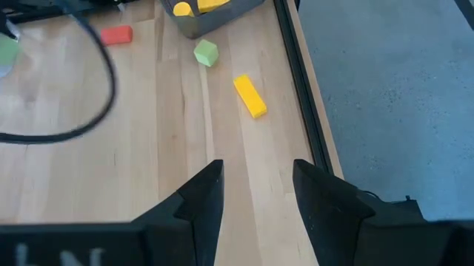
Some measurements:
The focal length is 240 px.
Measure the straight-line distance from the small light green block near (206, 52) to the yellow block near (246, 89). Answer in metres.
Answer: ~0.096 metres
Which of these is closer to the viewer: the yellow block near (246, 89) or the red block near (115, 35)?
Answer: The yellow block is closest.
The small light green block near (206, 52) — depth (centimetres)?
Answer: Close to 41.5 centimetres.
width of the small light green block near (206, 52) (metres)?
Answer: About 0.042 metres.
